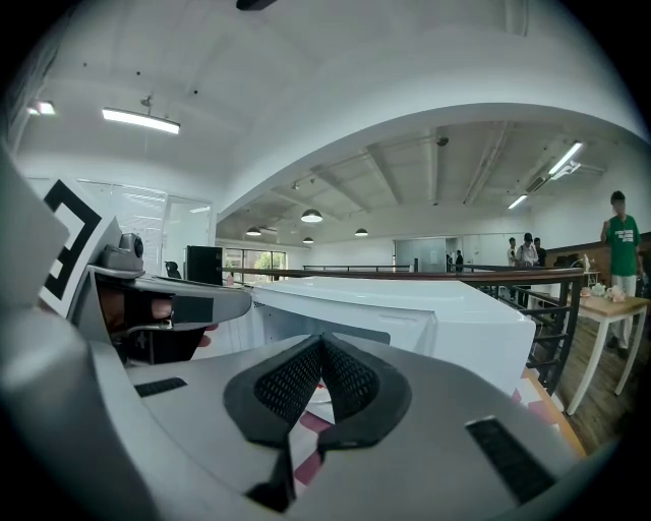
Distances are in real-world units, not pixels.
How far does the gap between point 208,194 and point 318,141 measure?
2.806 m

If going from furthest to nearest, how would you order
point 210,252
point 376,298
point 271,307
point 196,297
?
point 210,252 → point 271,307 → point 376,298 → point 196,297

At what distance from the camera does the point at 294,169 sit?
64.58 inches

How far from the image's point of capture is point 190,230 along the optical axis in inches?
102.22

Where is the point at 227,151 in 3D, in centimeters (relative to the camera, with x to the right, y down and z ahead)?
(-209.1, -232.4, 260.1)

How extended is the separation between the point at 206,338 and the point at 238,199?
9.351 ft

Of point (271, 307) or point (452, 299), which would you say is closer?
point (452, 299)

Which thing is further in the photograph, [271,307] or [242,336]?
[271,307]

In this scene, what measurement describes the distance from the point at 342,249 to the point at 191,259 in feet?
16.763

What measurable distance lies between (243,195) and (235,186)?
0.545 m

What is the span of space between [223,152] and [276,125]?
171.7 centimetres

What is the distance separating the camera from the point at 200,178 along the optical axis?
249.1 cm

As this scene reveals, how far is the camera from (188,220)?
2.525 m

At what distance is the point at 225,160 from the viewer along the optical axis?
9.032 ft

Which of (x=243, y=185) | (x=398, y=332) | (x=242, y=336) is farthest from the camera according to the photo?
(x=243, y=185)

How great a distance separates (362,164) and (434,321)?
419.8 cm

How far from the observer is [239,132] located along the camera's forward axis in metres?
2.184

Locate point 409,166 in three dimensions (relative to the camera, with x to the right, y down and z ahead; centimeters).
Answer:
(224.2, -241.8, 338.1)

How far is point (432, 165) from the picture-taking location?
3.005 m

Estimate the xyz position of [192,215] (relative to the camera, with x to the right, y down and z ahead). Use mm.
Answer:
(-2735, -901, 2570)

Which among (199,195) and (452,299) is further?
(199,195)

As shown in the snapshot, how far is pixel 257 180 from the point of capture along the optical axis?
6.495 ft

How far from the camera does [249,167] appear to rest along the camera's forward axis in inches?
86.74
